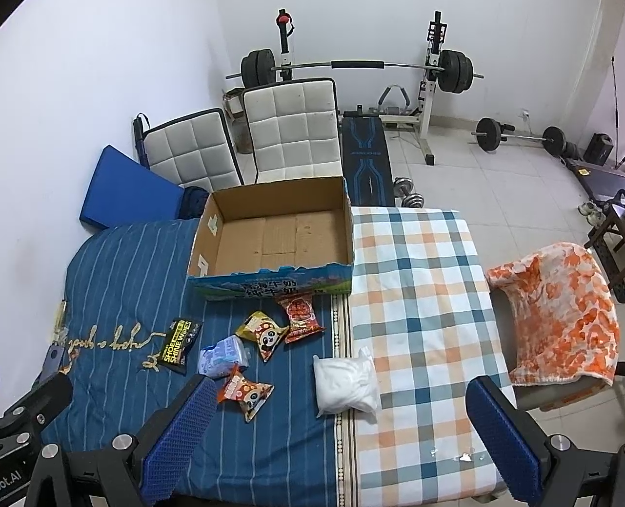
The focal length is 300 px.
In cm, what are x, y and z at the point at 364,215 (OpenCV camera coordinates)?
(12.2, -9.0, 70.3)

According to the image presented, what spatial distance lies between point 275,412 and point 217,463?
0.477ft

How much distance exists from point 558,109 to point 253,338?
2.904 meters

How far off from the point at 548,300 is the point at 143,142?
1485 millimetres

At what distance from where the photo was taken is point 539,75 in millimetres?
1577

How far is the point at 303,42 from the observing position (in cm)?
170.6

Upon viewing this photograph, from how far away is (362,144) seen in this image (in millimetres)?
1802

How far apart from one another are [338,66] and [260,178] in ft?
3.258

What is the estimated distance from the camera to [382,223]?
0.683 metres

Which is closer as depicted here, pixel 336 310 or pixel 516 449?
pixel 516 449

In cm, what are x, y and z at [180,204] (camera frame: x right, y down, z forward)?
(-55.0, -21.3, 116.8)

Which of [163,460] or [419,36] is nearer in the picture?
[163,460]

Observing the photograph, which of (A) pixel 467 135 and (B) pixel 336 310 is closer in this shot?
(B) pixel 336 310

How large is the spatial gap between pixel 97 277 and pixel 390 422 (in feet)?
2.567

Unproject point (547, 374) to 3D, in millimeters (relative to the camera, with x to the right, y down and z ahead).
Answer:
(526, 259, 484)

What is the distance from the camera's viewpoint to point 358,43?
169.0 centimetres

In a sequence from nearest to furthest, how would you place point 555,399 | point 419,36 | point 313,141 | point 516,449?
1. point 516,449
2. point 555,399
3. point 313,141
4. point 419,36

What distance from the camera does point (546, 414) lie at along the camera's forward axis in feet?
2.820

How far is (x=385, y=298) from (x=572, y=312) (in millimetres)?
449

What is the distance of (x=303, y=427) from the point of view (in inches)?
17.41

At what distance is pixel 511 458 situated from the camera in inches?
2.41

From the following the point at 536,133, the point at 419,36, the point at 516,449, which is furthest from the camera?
the point at 536,133

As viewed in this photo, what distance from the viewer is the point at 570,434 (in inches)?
30.29
